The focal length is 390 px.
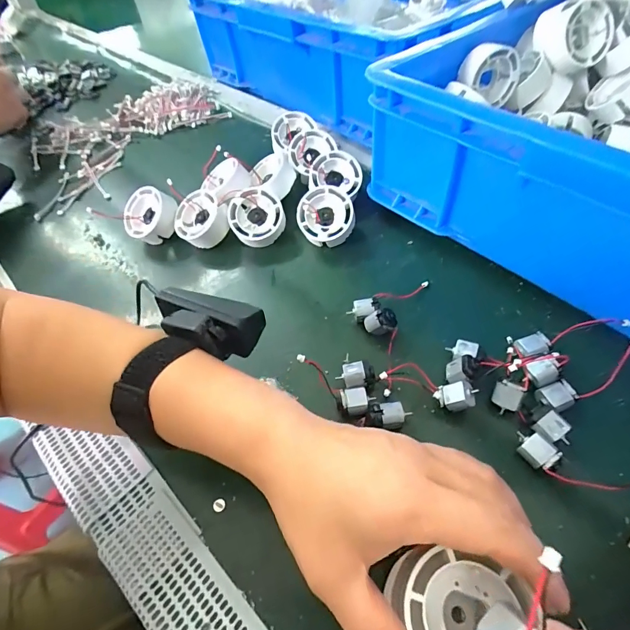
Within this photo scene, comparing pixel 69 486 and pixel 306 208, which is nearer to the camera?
pixel 69 486

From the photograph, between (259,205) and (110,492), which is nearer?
(110,492)

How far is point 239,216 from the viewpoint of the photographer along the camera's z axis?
0.393 m

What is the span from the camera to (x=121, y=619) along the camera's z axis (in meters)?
0.281

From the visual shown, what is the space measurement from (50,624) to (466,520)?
29.2 cm

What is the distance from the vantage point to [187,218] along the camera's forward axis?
1.352 ft

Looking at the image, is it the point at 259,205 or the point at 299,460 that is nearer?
the point at 299,460

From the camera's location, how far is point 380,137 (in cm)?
35.8

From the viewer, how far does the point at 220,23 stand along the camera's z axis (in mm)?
561

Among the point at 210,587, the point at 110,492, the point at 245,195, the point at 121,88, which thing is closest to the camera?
the point at 210,587

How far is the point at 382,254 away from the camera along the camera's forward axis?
38.3 centimetres

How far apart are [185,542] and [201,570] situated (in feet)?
0.067

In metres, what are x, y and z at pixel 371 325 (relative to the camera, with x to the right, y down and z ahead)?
(0.047, 0.009, 0.322)

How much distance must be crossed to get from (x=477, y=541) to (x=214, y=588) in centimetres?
17.4

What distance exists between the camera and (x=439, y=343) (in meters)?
0.327

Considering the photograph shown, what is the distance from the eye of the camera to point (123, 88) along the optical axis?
2.148ft

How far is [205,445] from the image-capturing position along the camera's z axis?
20.7 centimetres

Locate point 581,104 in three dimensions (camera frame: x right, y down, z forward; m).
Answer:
(0.274, -0.216, 0.400)

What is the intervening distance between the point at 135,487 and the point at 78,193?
1.285 ft

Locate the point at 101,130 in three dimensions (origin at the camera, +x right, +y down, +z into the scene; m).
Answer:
(-0.311, -0.269, 0.568)

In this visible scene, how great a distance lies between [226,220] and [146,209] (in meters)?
0.094

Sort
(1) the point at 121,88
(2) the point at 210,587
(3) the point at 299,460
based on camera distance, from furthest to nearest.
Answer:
(1) the point at 121,88 → (2) the point at 210,587 → (3) the point at 299,460

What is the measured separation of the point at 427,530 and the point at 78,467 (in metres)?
0.257
